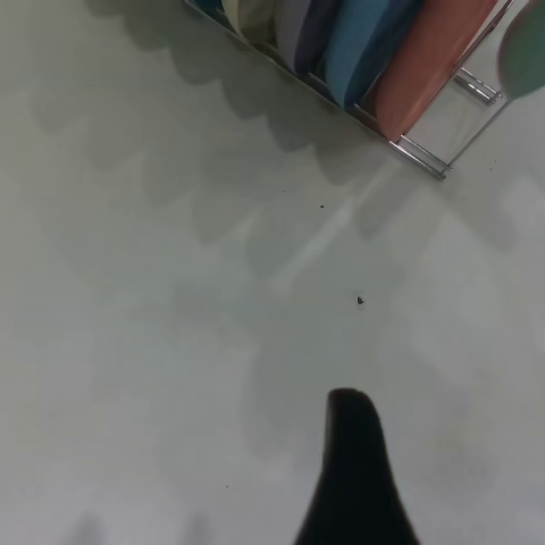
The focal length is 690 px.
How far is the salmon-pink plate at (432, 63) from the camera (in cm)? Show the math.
True size ≈ 3.1 cm
Opposite edges: (402, 44), (451, 75)
Size in pixels = √((451 − 402)² + (75 − 44)²) = 58 px
Depth = focal length × true size / size in pixels = 690 × 3.1 / 58 = 36.9 cm
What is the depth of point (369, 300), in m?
0.434
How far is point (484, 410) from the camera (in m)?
0.424
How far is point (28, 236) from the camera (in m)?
0.392
